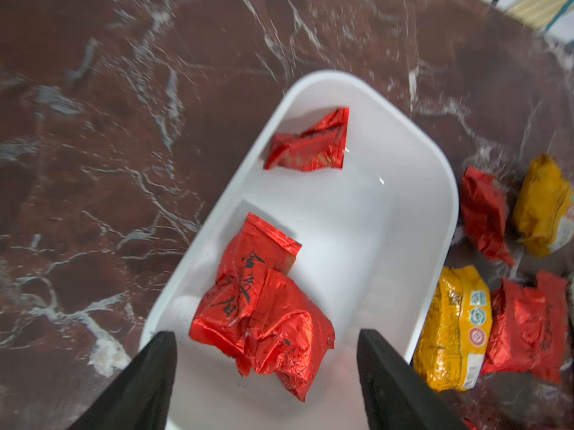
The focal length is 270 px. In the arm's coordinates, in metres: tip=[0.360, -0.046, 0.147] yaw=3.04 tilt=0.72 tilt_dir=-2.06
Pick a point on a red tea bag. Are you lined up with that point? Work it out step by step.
Red tea bag: at (483, 201)
Spot straight below the gripper: (220, 292)
Offset right in the picture ≈ 0.261 m
Offset up in the picture ≈ 0.070 m
Picture right, in the arm's axes = (cos(yaw), sin(yaw)) = (cos(3.04), sin(3.04)) = (-0.995, 0.101)
Picture up, in the arm's axes = (-sin(yaw), cos(yaw)) = (-0.101, -0.995)
Move = offset right · picture right + offset up · picture up = 0.261 · (-0.995, 0.101) + 0.070 · (-0.101, -0.995) = (-0.267, -0.043) m
New position = tip + move = (0.360, -0.046) + (-0.267, -0.043) = (0.093, -0.089) m
Distance to move = √((-0.267)² + (-0.043)²) = 0.270 m
Lined up (within 0.02 m)? 0.270 ≥ 0.02, so no
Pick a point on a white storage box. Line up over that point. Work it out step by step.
White storage box: at (371, 216)
Spot straight below the gripper: (220, 292)
Offset right in the picture ≈ 0.150 m
Offset up in the picture ≈ 0.057 m
Picture right, in the arm's axes = (cos(yaw), sin(yaw)) = (cos(3.04), sin(3.04)) = (-0.995, 0.101)
Picture up, in the arm's axes = (-sin(yaw), cos(yaw)) = (-0.101, -0.995)
Move = offset right · picture right + offset up · picture up = 0.150 · (-0.995, 0.101) + 0.057 · (-0.101, -0.995) = (-0.155, -0.042) m
New position = tip + move = (0.360, -0.046) + (-0.155, -0.042) = (0.205, -0.088) m
Distance to move = √((-0.155)² + (-0.042)²) = 0.161 m
Lined up to begin with (within 0.02 m)? 0.161 ≥ 0.02, so no
